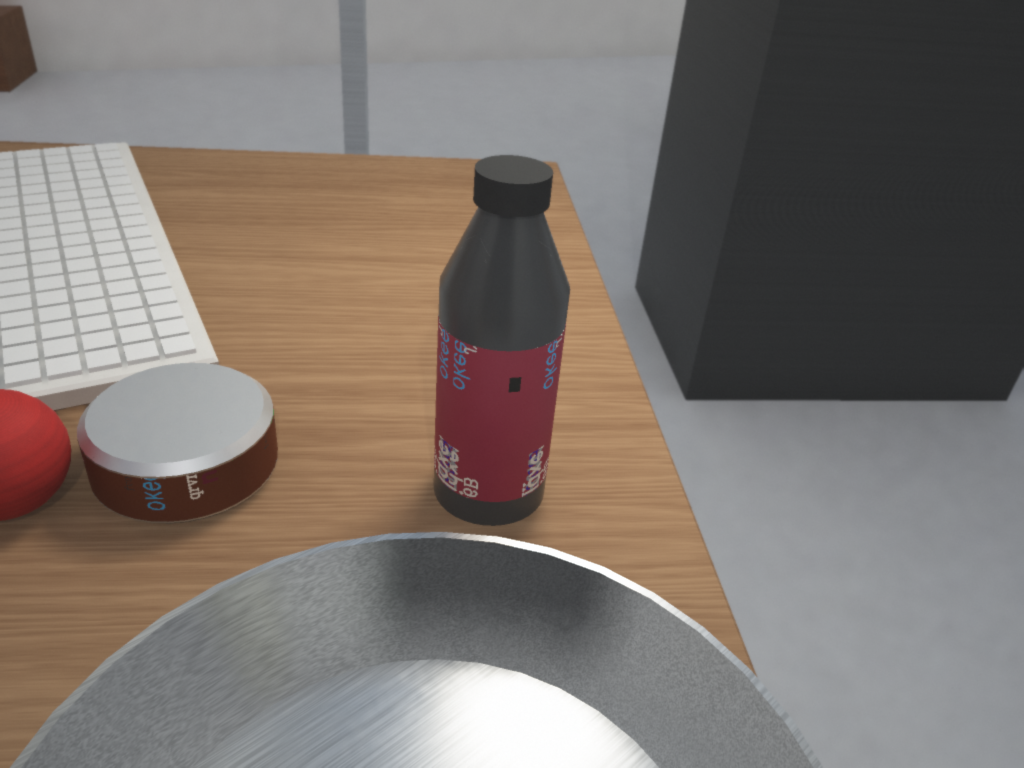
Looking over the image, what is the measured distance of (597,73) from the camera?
3482 mm

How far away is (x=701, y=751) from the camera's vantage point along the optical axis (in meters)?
0.28

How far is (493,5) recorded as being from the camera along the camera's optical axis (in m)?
3.41

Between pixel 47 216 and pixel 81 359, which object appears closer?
pixel 81 359

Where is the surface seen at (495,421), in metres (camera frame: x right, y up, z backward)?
(-0.007, -0.016, -0.356)

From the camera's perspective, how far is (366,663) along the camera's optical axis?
318 mm

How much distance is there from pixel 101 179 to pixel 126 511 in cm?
36.9

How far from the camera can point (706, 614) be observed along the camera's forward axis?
0.36 m

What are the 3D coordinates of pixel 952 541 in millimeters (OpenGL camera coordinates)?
(693, -248, -1329)

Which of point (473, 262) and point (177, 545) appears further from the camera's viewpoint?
point (177, 545)

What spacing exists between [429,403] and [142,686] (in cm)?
22.5

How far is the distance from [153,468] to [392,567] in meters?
0.12

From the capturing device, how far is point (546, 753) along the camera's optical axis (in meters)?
0.29

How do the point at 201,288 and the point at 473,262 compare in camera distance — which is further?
the point at 201,288

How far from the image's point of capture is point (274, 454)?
1.325 feet

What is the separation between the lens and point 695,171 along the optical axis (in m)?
1.54

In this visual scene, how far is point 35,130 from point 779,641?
2.47 meters
